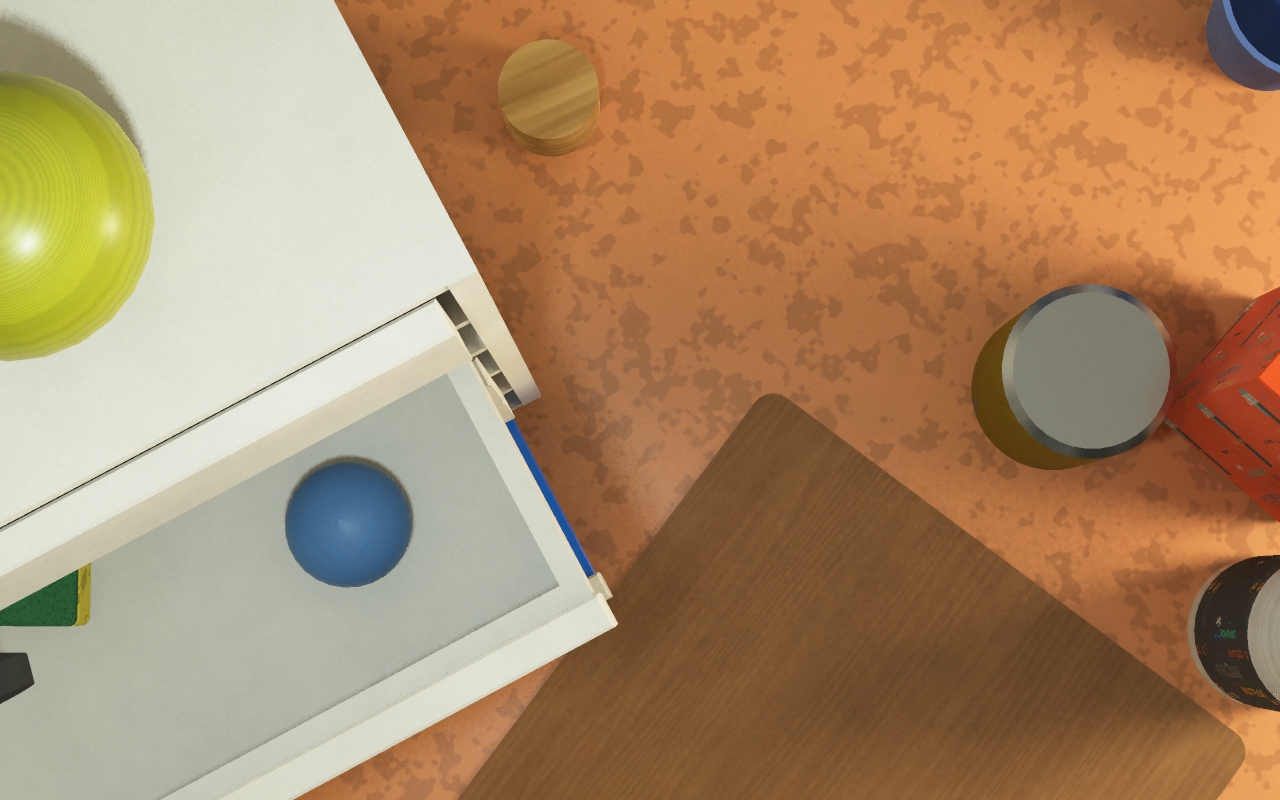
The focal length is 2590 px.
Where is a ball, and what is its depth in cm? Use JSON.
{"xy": [348, 524], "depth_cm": 86.0}
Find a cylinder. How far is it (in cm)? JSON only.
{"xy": [549, 97], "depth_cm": 116.0}
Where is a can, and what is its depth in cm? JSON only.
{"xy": [1075, 378], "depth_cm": 108.7}
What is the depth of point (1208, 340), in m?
1.198
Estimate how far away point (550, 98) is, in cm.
116.0
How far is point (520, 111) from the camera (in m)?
1.159
